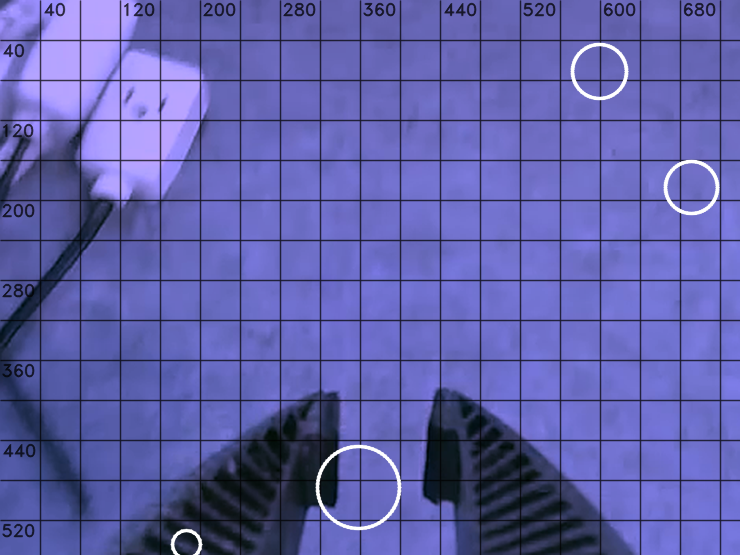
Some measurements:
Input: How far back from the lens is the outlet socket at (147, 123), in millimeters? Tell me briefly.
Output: Somewhere near 229 mm.
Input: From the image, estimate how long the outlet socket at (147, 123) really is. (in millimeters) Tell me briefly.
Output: 44 mm.
